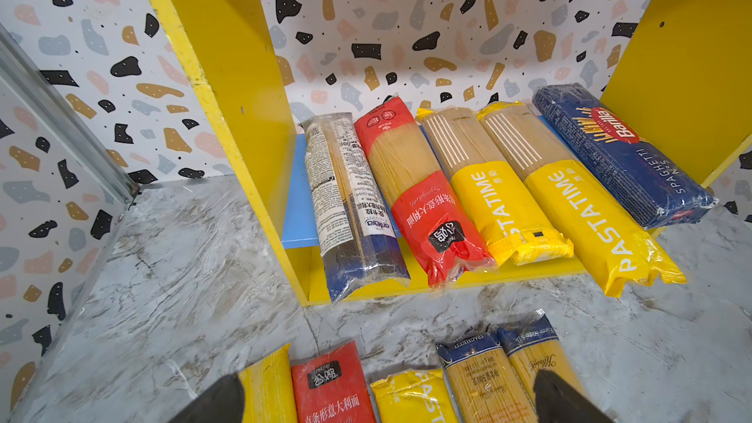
Scanning this image left to right, as in English, would you reach the navy pack at [657, 192] before or after the centre? After.
In pixel coordinates with the origin at the top-left and y increasing downward, which has the smaller y value: the navy pack at [657, 192] or the red pack at [337, 419]? The navy pack.
In Hebrew reading order, which of the navy pack at [657, 192] or the red pack at [337, 419] would be read last? The red pack.
